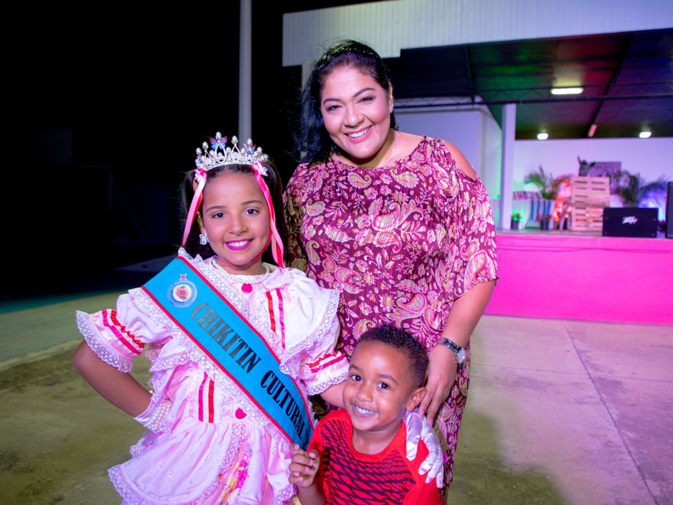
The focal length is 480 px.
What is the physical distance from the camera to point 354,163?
58.0 inches

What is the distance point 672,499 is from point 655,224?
4418 mm

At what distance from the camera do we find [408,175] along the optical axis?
139cm

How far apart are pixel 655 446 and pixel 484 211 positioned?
2221 millimetres

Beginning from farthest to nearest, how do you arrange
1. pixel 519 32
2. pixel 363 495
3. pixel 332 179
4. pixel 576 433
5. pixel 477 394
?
1. pixel 519 32
2. pixel 477 394
3. pixel 576 433
4. pixel 332 179
5. pixel 363 495

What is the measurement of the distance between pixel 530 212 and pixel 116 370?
12.9 meters

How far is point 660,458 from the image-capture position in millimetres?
2546

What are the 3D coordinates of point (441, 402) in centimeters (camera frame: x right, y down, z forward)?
(27, 38, 123)

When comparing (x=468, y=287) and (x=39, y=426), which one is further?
(x=39, y=426)

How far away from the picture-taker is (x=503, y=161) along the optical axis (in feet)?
36.1

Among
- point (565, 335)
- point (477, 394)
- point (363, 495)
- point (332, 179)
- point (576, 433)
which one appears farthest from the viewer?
point (565, 335)

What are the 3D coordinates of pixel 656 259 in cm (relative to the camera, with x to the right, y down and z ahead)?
(342, 8, 515)

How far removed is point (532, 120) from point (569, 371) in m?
12.2

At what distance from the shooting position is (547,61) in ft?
30.8

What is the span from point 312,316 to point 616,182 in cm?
1389

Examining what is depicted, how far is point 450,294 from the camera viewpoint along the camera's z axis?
1391mm

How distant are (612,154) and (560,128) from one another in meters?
2.68

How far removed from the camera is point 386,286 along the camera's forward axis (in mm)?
1368

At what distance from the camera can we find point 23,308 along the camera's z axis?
5.49 meters

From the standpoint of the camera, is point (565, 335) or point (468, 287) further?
point (565, 335)

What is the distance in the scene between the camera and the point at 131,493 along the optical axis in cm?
110

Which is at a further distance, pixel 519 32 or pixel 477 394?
pixel 519 32

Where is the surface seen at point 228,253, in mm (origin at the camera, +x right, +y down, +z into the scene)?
(-279, 3, 1240)
